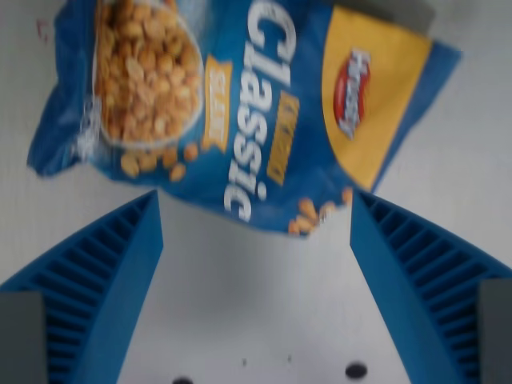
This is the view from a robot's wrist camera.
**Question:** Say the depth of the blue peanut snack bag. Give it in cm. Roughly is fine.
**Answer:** 29 centimeters

